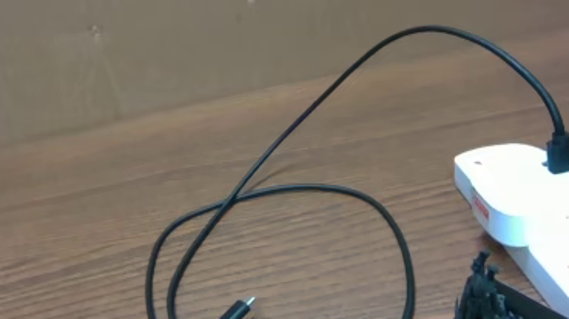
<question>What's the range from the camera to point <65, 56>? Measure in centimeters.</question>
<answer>The camera is 58.6 centimeters from point <65, 56>.</answer>
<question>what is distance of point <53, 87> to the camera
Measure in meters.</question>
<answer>Maybe 0.604 meters.</answer>
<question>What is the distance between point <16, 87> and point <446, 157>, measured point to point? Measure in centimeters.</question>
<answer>I get 51.1 centimeters.</answer>
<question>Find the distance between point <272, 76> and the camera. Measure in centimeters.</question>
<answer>It's 62.6 centimeters away.</answer>
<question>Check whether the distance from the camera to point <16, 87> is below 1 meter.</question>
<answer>Yes</answer>
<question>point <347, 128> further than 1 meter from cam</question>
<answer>No</answer>
